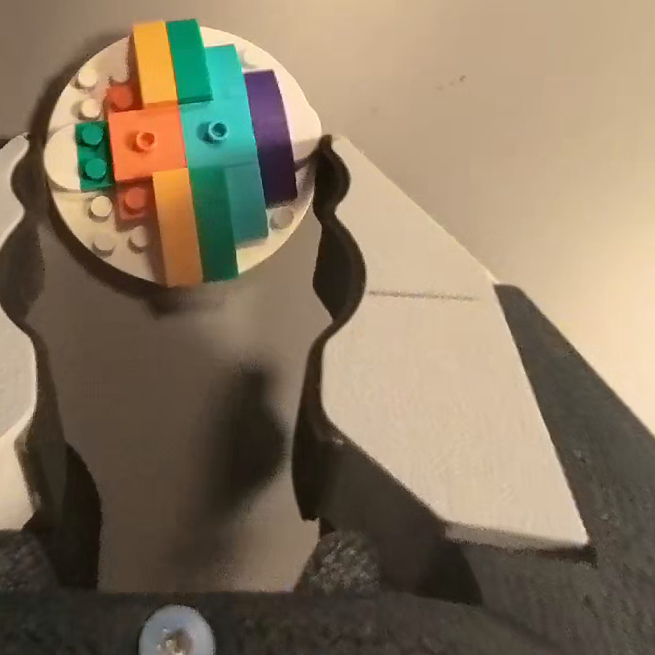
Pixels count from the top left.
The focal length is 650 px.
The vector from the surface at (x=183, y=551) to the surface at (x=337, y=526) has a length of 0.071 m.
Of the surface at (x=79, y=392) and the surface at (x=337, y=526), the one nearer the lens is the surface at (x=337, y=526).
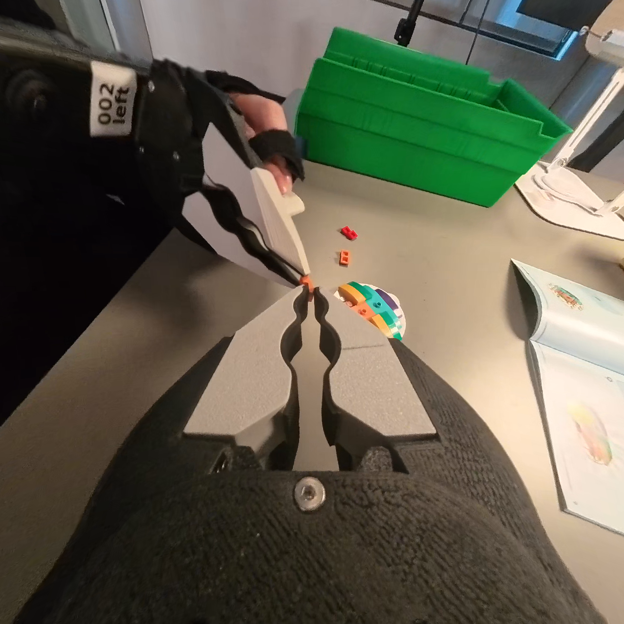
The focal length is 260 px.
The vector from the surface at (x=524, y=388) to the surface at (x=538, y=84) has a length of 2.947 m.
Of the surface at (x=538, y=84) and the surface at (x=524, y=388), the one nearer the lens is the surface at (x=524, y=388).
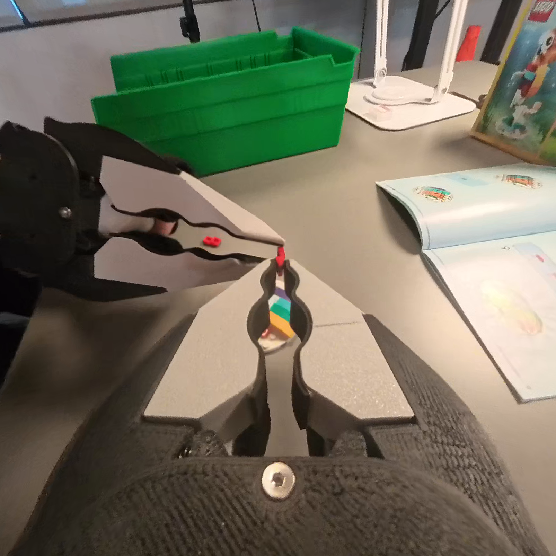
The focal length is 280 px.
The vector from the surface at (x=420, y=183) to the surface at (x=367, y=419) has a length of 0.298 m.
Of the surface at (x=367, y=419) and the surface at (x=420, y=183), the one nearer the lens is the surface at (x=367, y=419).
